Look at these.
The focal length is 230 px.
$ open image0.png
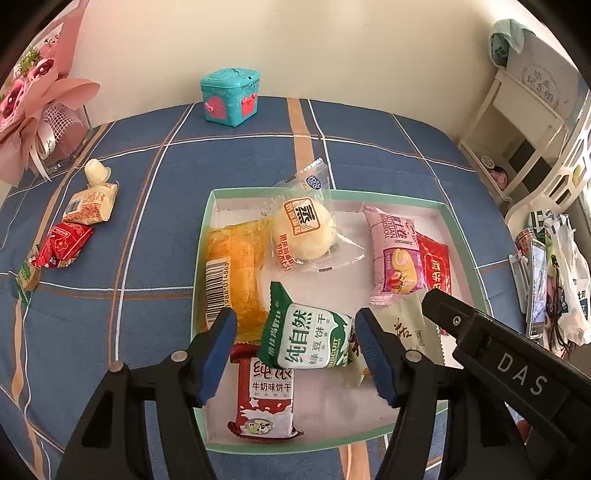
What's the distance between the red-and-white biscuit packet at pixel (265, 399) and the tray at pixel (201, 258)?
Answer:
12.0 centimetres
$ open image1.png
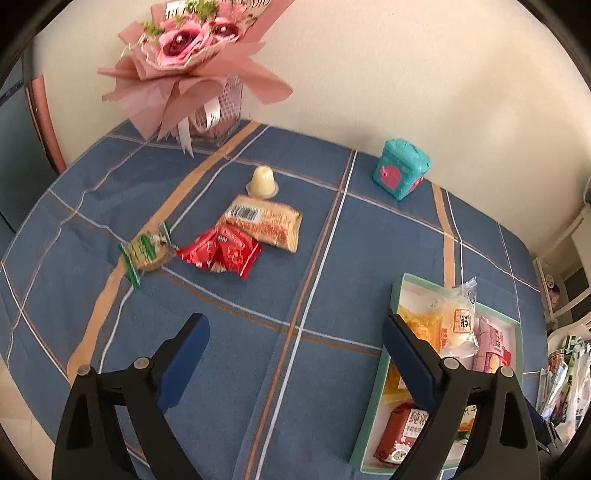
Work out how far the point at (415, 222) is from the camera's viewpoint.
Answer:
34.5 centimetres
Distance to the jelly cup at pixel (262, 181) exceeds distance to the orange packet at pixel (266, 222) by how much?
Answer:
4.6 centimetres
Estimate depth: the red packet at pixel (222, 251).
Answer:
21.9 centimetres
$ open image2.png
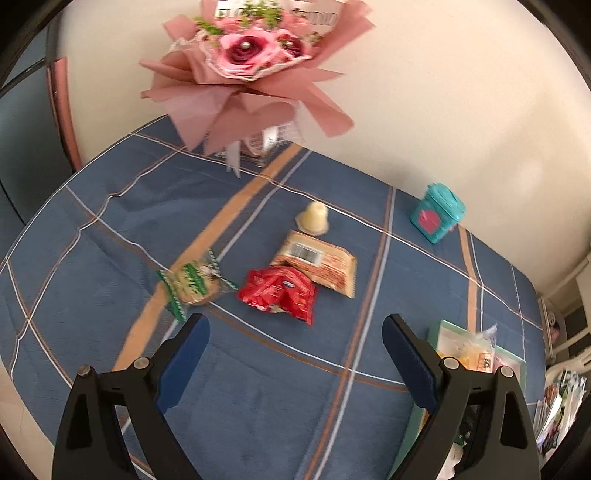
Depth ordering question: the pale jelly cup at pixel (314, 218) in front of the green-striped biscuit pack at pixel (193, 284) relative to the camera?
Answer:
no
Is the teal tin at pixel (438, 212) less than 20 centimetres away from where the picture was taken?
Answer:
no
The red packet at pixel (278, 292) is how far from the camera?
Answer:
22.3 centimetres
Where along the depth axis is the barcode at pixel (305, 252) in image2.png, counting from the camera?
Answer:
26.5 centimetres
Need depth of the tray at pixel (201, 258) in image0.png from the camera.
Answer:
17.6 centimetres
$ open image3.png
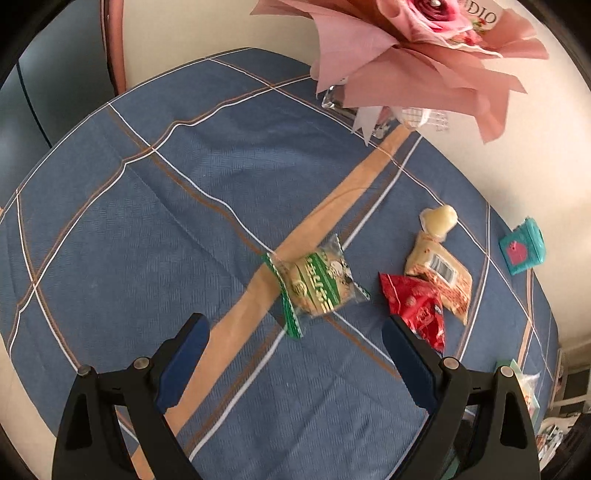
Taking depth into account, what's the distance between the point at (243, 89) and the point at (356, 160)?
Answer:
20.7 centimetres
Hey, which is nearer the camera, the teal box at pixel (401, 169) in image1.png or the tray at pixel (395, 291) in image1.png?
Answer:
the tray
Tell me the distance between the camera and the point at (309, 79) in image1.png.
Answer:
35.1 centimetres
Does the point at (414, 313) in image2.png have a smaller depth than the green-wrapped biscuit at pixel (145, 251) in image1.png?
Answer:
no
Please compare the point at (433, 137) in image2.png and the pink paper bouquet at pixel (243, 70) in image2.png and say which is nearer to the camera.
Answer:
the pink paper bouquet at pixel (243, 70) in image2.png
